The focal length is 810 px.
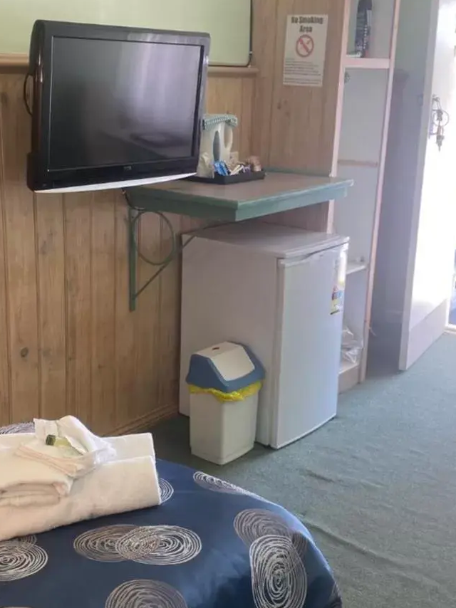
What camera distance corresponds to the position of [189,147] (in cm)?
272

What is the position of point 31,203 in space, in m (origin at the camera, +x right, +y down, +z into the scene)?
(-0.60, -0.31, 2.48)

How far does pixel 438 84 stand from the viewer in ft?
12.2

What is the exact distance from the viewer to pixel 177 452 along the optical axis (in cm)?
301

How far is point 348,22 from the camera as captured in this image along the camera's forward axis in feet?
10.7

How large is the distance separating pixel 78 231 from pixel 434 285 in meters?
2.13

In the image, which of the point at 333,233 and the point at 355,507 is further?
the point at 333,233

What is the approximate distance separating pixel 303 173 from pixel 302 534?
1878mm

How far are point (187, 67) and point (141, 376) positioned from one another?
1179 millimetres

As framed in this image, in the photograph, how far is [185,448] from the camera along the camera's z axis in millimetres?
3046

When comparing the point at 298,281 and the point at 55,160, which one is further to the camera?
the point at 298,281

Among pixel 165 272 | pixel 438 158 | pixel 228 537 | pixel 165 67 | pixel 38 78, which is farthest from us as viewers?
pixel 438 158

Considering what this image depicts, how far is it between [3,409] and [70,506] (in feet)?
3.37

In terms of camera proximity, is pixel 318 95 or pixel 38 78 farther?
pixel 318 95

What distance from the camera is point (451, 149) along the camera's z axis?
402cm

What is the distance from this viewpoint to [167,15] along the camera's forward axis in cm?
286

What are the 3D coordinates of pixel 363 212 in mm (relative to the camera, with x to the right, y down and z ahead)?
(612, -414, 3689)

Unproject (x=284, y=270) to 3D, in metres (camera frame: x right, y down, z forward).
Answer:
(0.20, -0.12, 2.85)

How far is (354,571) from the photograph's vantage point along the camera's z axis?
2.38m

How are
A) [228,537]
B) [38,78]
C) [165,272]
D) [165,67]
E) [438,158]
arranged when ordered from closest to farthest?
[228,537] → [38,78] → [165,67] → [165,272] → [438,158]

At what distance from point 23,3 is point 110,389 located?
137 centimetres

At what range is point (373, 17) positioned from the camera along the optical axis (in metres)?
3.51

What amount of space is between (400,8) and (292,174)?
4.47 ft
